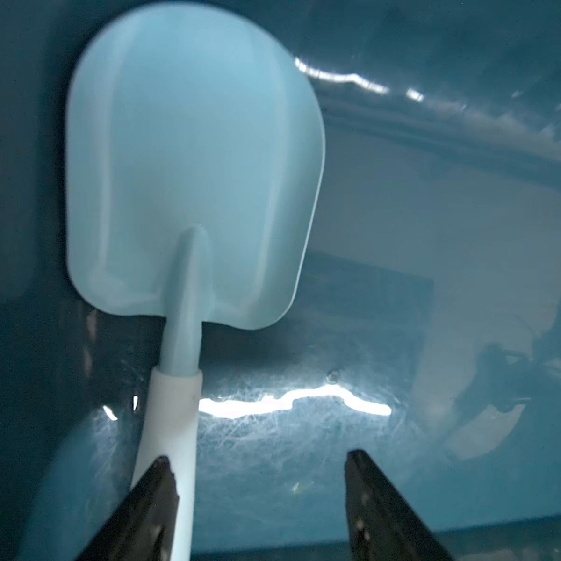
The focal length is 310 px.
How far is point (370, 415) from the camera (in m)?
0.139
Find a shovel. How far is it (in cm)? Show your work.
Pixel: (195, 131)
Edge pixels: (72, 282), (297, 282)
Size in the image = 297 − 72 = 225 px
True size ≈ 7.2 cm
Depth = focal length × true size / size in the image = 310 × 7.2 / 225 = 9.9 cm
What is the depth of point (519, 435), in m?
0.162
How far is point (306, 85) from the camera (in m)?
0.097
